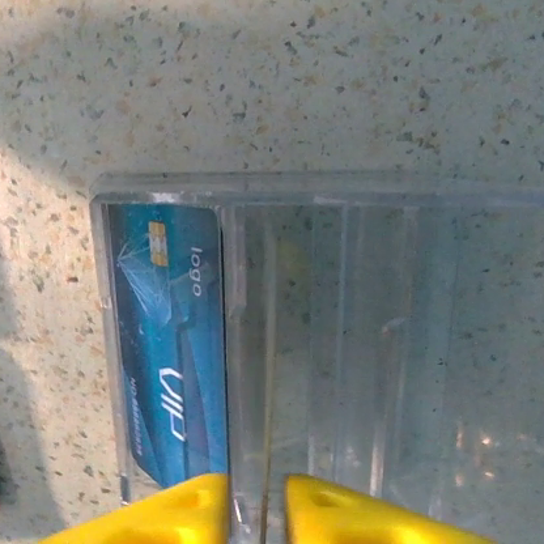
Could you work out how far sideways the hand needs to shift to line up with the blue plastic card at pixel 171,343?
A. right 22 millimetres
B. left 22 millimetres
B. left 22 millimetres
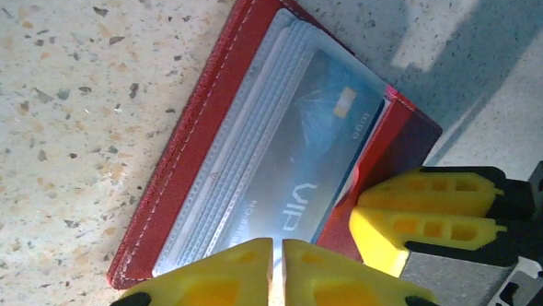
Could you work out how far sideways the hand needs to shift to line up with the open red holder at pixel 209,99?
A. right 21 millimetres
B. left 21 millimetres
B. left 21 millimetres
